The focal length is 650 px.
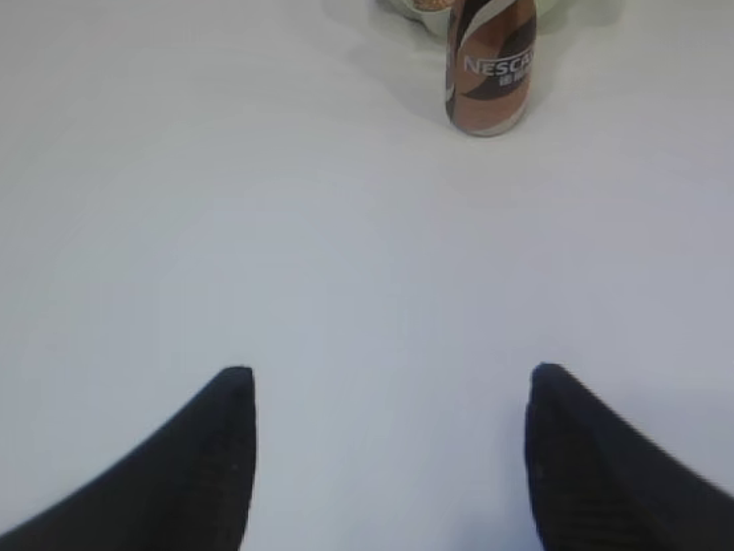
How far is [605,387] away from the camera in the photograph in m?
0.346

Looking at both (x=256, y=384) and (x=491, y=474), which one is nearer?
(x=491, y=474)

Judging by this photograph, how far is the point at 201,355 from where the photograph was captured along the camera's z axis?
1.223 feet

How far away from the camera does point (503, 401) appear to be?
346mm

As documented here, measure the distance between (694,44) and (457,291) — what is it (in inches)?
11.65

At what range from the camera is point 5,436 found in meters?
0.354

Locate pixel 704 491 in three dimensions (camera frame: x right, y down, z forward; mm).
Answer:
(40, 26, 80)

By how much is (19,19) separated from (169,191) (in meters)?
0.269

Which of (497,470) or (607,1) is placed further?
(607,1)

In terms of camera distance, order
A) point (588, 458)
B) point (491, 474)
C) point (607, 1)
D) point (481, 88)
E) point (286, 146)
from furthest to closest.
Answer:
point (607, 1), point (286, 146), point (481, 88), point (491, 474), point (588, 458)

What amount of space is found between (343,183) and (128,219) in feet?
0.469

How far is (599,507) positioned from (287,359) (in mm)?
291

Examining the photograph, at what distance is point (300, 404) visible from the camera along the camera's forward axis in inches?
13.86

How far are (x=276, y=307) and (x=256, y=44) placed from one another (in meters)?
0.256

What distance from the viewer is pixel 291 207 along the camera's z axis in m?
0.429

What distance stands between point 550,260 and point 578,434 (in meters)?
0.311

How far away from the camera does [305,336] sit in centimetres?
37.4

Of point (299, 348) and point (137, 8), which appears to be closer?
point (299, 348)

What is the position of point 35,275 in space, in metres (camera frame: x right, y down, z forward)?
(-0.205, 0.000, 0.412)

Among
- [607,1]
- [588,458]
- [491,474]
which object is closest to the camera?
[588,458]

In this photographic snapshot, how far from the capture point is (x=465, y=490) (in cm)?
32.2

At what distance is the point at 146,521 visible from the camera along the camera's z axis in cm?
7.3

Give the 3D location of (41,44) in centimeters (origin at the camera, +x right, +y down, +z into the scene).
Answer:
(-27.2, -19.3, 54.6)
